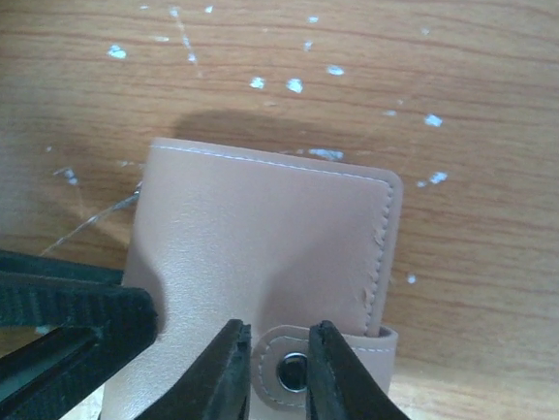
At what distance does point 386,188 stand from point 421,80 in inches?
1.60

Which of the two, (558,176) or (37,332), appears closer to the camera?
(558,176)

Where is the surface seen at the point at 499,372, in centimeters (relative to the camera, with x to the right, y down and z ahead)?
(6.7, 5.0, 11.6)

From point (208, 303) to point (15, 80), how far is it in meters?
0.111

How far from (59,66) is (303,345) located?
0.127m

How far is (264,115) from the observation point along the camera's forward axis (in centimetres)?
12.5

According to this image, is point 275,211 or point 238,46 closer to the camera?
point 275,211

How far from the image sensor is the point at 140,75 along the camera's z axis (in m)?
0.130

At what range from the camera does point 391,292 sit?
0.392 ft

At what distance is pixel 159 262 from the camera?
109 mm

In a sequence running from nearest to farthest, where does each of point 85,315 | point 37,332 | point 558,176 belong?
point 85,315 < point 558,176 < point 37,332

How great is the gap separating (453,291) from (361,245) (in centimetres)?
3.7

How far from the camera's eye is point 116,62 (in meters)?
0.132

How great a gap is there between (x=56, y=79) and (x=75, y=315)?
9.1 centimetres

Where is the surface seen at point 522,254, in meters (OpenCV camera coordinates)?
(0.074, 0.014, 0.115)

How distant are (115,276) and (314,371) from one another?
2.98 inches

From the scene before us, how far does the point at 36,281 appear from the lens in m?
0.086

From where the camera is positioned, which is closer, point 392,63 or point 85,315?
point 85,315

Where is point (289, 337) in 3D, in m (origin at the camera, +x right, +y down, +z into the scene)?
(0.003, 0.033, 0.100)

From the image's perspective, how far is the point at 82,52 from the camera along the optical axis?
13.3 cm

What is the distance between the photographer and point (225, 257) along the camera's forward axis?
107 mm

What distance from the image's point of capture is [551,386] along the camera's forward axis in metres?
0.114

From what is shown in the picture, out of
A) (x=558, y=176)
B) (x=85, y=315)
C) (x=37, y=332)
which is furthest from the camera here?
(x=37, y=332)
